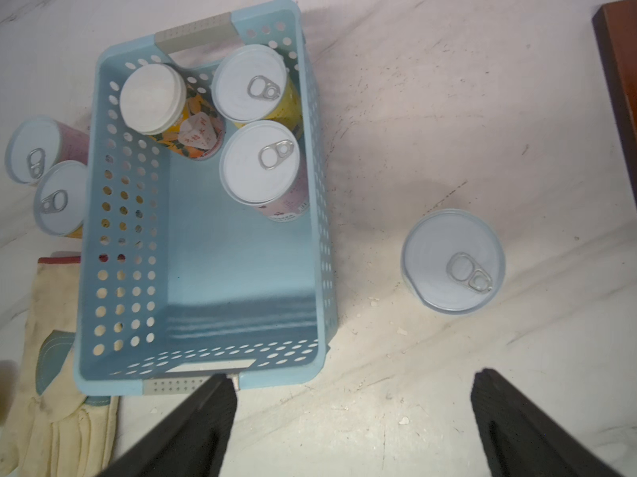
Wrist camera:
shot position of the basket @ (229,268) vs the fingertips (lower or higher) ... Higher
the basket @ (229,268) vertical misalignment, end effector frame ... Down: 7.7 cm
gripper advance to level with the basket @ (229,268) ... 18.4 cm
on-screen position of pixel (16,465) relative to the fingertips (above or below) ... Below
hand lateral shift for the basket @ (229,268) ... Left: 13.6 cm
